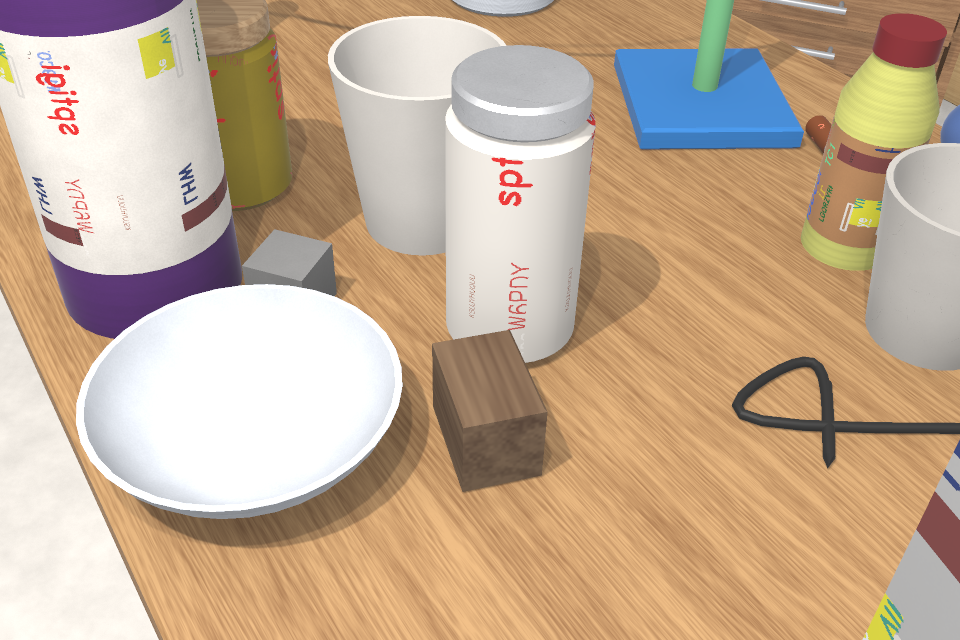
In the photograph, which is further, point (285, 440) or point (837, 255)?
point (837, 255)

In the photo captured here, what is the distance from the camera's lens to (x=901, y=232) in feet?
1.471

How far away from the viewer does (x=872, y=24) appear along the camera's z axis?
1677mm

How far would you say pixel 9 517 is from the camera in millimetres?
1440

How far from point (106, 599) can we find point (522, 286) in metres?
1.103

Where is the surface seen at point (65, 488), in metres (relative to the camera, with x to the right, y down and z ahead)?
(-0.602, 0.245, 1.481)

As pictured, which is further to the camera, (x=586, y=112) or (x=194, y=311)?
(x=194, y=311)

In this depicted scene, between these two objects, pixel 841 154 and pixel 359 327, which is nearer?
pixel 359 327

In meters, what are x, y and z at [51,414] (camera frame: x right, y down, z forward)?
(-0.668, 0.147, 1.591)

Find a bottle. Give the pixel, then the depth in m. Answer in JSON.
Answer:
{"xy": [872, 137], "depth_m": 0.491}

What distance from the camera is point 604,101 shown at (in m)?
0.672

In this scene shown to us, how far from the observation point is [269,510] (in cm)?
37.9

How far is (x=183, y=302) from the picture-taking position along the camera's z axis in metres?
0.458

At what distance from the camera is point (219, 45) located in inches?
19.78

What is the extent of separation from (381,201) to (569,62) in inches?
5.58

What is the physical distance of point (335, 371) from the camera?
45.9 centimetres

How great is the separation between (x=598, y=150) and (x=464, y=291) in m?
0.209

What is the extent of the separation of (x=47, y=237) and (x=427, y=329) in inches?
7.08
